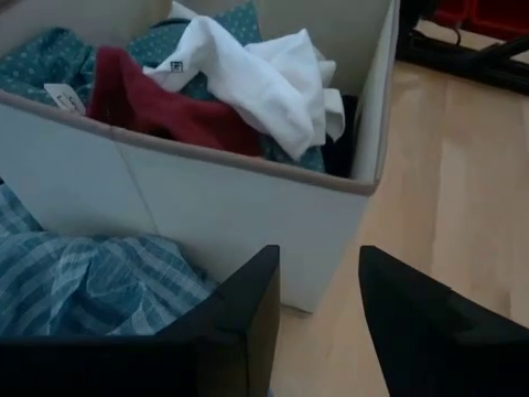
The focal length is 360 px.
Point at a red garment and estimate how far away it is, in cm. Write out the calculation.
Pixel: (149, 105)
Opposite edges: (95, 82), (241, 118)
Size in pixels = √((241 − 95)² + (118 − 82)²) = 150 px
Real size ≈ 9.7 cm
Depth = focal length × real size ÷ size in pixels = 360 × 9.7 ÷ 150 = 23.3 cm
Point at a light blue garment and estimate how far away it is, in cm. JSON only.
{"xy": [55, 292], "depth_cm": 23.6}
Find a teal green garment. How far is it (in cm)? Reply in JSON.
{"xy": [44, 61], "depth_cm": 26.9}
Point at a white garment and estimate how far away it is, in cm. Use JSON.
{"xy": [254, 76], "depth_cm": 25.3}
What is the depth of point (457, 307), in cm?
6.8
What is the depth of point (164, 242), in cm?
27.4
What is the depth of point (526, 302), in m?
0.380
